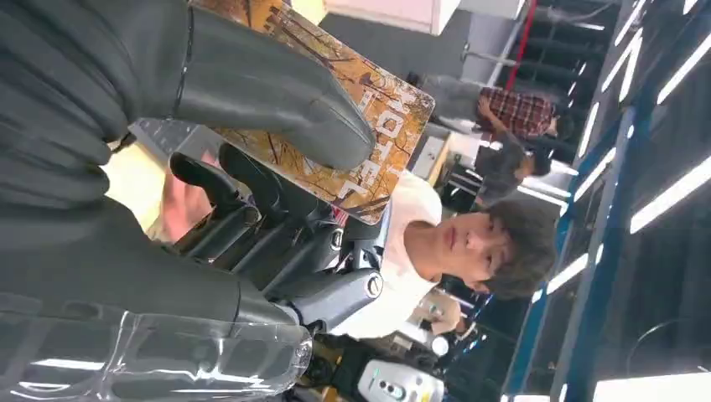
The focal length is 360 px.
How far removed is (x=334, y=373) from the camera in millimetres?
1837

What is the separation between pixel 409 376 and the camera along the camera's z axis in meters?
1.739

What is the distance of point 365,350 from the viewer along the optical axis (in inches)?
72.61

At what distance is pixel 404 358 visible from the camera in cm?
183.9

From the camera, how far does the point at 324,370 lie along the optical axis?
6.041 ft

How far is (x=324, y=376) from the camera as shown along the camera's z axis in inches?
71.50

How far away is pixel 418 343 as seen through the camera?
1919mm
